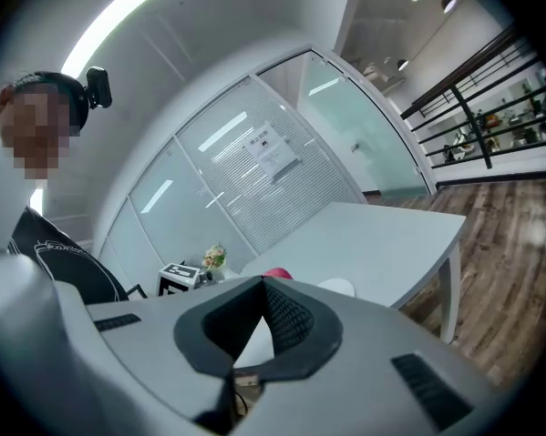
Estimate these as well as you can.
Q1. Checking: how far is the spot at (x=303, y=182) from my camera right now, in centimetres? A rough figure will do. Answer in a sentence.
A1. In this image, the depth of the spot at (x=303, y=182) is roughly 123 cm.

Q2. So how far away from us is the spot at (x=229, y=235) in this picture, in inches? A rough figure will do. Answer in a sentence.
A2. The spot at (x=229, y=235) has a depth from the camera of 52 in.

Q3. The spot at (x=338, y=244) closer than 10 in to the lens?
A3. Nope

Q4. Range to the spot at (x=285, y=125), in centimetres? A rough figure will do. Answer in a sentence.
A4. The spot at (x=285, y=125) appears at a camera distance of 117 cm.

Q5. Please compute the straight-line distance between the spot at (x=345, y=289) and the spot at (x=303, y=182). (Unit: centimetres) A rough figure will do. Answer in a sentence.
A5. Between the spot at (x=345, y=289) and the spot at (x=303, y=182), the distance is 105 cm.

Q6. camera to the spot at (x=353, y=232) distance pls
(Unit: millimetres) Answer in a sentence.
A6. In this image, the depth of the spot at (x=353, y=232) is roughly 534 mm.

